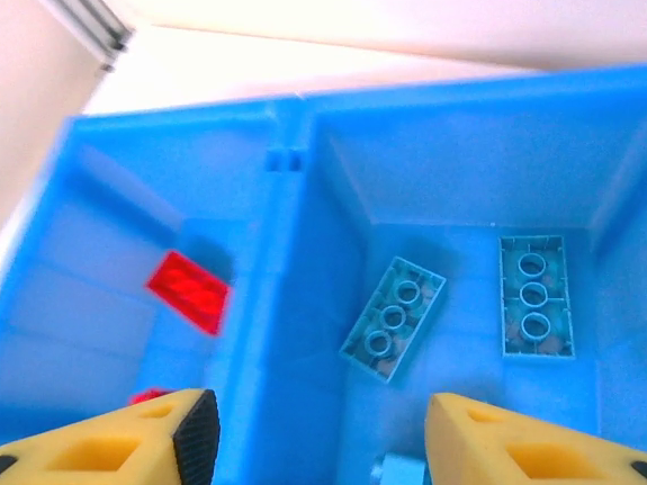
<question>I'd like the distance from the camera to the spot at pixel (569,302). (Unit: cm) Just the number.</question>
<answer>23.2</answer>
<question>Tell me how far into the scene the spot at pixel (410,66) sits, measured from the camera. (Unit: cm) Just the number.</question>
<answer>33.7</answer>
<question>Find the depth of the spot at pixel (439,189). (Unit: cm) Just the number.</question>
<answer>23.5</answer>
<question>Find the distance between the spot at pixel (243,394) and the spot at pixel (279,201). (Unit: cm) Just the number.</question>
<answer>7.8</answer>
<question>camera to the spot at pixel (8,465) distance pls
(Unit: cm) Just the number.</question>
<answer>5.9</answer>
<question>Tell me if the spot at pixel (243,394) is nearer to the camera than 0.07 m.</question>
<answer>No.</answer>
